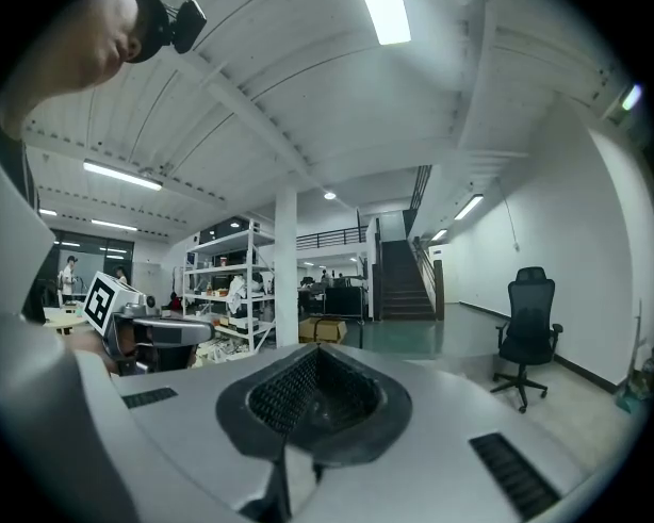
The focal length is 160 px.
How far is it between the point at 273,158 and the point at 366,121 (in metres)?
1.279

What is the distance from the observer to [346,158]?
1962 millimetres

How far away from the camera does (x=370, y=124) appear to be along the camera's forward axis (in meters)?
1.445

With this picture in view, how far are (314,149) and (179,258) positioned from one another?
19.188 feet

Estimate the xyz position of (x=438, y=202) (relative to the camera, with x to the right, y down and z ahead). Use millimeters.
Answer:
(2316, -1221, 2887)

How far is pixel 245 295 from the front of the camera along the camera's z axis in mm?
1745

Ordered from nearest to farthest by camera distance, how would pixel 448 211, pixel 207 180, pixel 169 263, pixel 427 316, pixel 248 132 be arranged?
pixel 248 132, pixel 207 180, pixel 427 316, pixel 448 211, pixel 169 263

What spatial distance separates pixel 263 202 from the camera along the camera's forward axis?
260.6 centimetres

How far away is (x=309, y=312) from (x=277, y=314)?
2.444 metres

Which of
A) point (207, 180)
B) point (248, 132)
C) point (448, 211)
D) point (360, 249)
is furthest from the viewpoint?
point (360, 249)

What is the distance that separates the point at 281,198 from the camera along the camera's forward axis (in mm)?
2270

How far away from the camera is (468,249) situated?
3.614 metres

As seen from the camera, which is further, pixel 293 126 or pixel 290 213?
pixel 290 213

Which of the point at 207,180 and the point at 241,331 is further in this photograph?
the point at 207,180

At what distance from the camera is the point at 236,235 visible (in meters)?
1.880

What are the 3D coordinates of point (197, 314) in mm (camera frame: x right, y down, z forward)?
(-2351, 965, 2341)

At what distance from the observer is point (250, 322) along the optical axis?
1.660 m

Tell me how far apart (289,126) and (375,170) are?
1.184 metres

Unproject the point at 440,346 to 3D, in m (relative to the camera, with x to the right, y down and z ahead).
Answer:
(1.521, 1.120, 1.742)

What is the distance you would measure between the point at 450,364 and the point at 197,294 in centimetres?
370.3

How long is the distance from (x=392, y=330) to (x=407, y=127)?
3.021m

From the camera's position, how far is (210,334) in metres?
0.156

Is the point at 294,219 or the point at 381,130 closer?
the point at 381,130
